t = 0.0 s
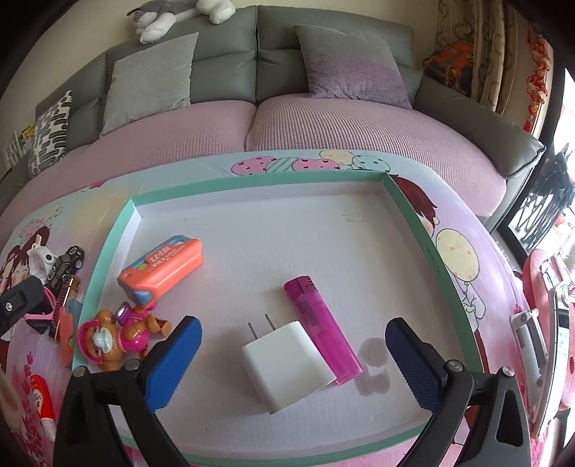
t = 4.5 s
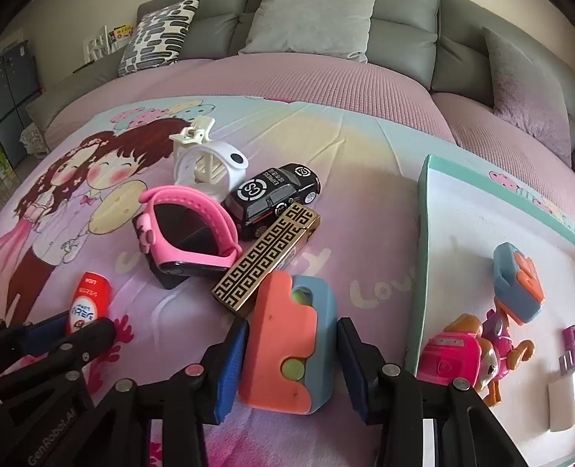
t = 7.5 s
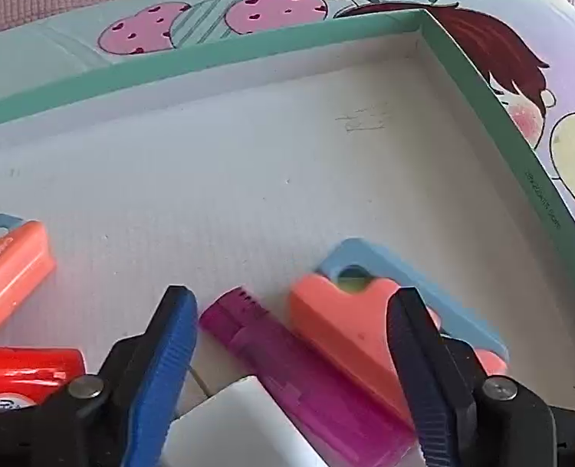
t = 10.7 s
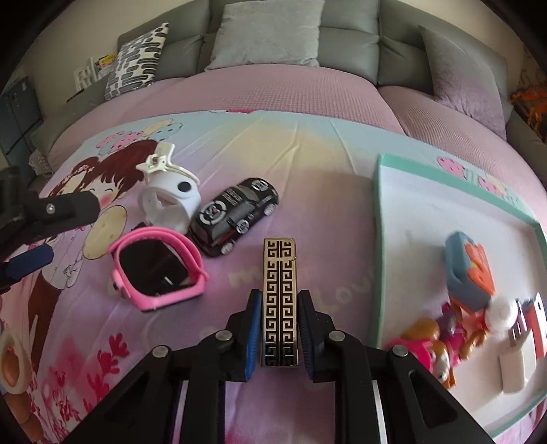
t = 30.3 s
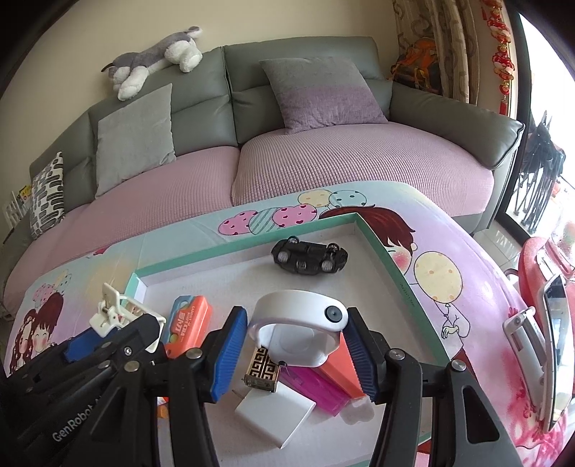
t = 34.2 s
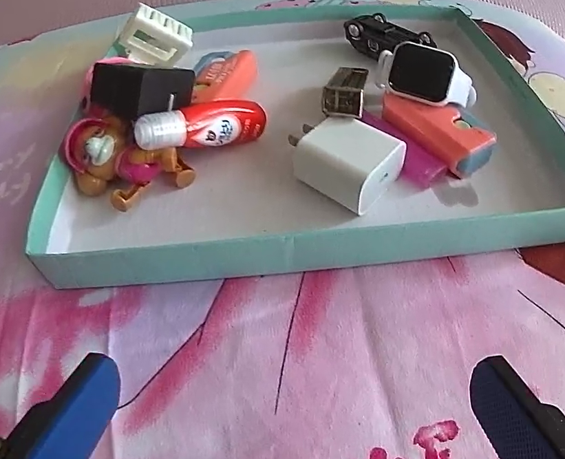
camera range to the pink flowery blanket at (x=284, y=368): 16.4 centimeters
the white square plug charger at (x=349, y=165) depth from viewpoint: 19.4 centimeters
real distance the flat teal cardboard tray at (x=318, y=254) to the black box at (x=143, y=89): 12.5 centimeters
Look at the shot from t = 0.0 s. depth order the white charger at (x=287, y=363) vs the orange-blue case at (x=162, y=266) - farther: The orange-blue case
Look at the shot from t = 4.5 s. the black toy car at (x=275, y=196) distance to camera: 15.4 centimeters
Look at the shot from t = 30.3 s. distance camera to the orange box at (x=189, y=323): 17.9 centimeters
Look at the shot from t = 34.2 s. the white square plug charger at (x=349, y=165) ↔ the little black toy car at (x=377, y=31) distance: 15.5 centimeters
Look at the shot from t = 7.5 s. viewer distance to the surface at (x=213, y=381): 15.4 centimeters
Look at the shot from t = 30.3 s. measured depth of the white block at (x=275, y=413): 11.6 centimeters
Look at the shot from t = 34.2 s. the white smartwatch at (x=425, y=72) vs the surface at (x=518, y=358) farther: The white smartwatch at (x=425, y=72)
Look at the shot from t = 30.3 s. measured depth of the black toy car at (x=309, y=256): 21.3 centimeters
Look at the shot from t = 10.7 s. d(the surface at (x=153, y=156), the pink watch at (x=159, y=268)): 10.4 centimeters
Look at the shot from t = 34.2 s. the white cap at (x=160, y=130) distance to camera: 20.2 centimeters
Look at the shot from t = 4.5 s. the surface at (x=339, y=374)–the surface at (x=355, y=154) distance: 18.8 centimeters
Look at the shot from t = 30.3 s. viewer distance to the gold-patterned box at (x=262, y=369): 12.7 centimeters
